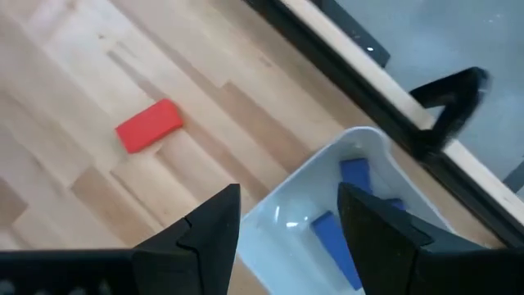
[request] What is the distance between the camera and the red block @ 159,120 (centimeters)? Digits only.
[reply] 26.8
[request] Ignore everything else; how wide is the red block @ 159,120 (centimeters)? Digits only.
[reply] 3.2
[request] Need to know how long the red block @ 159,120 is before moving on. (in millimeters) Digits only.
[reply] 64
